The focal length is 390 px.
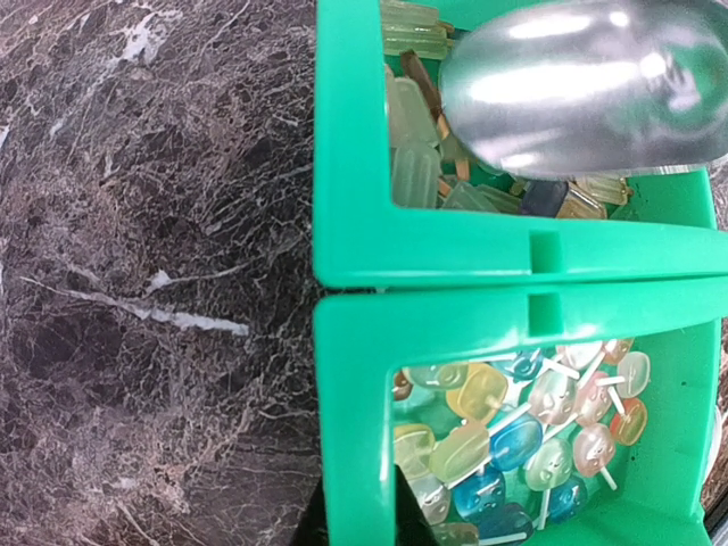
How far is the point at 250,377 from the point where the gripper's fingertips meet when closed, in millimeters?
72

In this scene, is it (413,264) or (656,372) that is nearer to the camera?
(413,264)

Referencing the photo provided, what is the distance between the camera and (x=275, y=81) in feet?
0.48

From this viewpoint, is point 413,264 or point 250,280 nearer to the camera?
point 413,264

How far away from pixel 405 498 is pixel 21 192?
7.86 inches

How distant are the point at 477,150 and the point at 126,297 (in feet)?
0.49

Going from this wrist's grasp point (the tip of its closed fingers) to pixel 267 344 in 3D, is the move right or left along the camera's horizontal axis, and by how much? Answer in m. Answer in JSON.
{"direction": "left", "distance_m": 0.036}

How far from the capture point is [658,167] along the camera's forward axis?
0.10 metres

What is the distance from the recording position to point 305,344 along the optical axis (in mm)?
149

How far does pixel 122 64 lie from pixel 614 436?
0.919 ft

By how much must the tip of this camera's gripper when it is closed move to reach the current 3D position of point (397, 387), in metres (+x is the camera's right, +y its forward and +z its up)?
(0.012, 0.034, 0.016)

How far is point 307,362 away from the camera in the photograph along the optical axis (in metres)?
0.15

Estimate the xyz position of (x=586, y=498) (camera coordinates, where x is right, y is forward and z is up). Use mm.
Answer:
(107, 137, -103)

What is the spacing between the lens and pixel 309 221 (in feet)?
0.49

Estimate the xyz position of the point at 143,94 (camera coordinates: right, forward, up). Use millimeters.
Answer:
(-91, 140, 78)

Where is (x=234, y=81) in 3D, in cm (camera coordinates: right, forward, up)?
(-5.0, 14.4, 8.0)

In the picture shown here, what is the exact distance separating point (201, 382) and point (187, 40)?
14.8 centimetres

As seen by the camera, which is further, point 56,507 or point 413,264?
point 56,507

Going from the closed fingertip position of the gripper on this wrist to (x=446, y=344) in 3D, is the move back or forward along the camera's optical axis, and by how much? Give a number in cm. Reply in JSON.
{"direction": "back", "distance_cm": 4.0}

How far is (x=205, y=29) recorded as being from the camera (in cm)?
14.2

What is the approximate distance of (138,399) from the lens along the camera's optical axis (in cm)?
14.4

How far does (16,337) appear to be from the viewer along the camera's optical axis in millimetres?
137

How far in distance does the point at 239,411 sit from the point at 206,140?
110 millimetres

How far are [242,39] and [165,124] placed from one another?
5.0 cm

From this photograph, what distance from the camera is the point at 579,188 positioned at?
0.467ft
